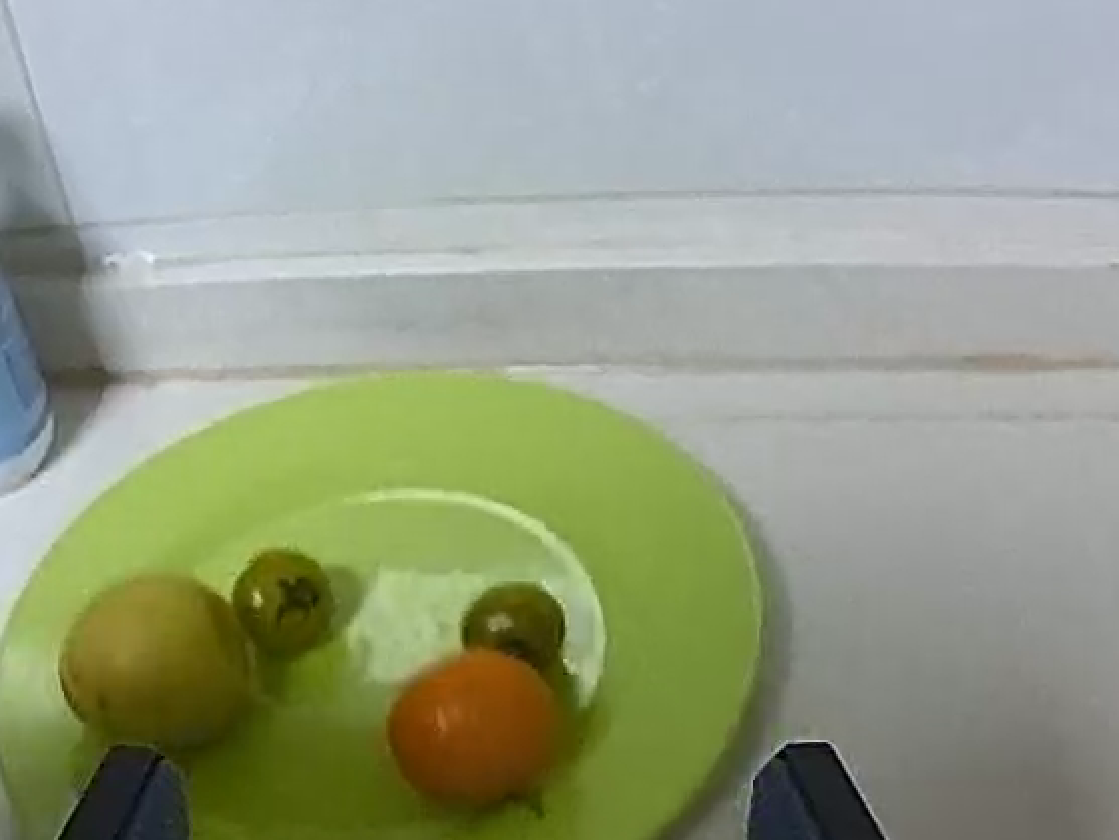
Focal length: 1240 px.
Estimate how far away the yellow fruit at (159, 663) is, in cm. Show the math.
Actual size ~ 5.1 cm
Opposite edges: (59, 663), (250, 663)
Size in pixels = 250 - 59 = 191 px
Depth = focal length * actual size / size in pixels = 1240 * 5.1 / 191 = 33.1 cm
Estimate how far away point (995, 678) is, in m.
0.316
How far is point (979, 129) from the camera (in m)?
0.385
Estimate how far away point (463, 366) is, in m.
0.463
